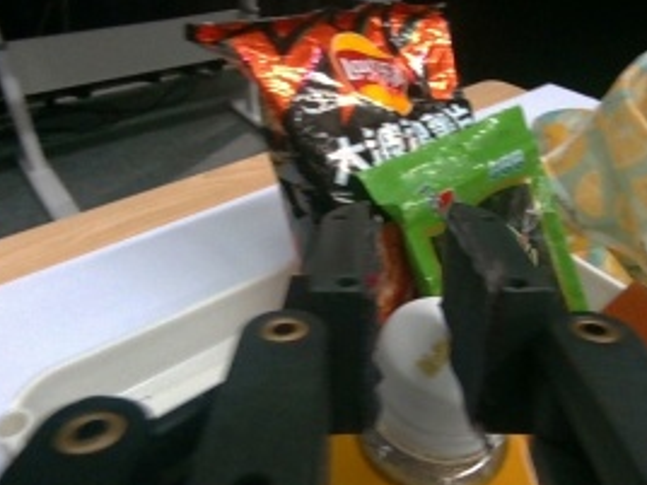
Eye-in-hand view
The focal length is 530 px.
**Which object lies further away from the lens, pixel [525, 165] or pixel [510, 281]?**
Pixel [525, 165] is further away.

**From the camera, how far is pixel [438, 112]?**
Approximately 29.7 cm.

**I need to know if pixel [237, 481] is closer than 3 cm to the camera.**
no

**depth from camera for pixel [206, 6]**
I'd say 204.7 cm.

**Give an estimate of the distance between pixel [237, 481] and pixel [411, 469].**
Looks like 5.4 cm.

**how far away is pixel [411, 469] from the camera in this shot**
It's roughly 9.5 cm from the lens.

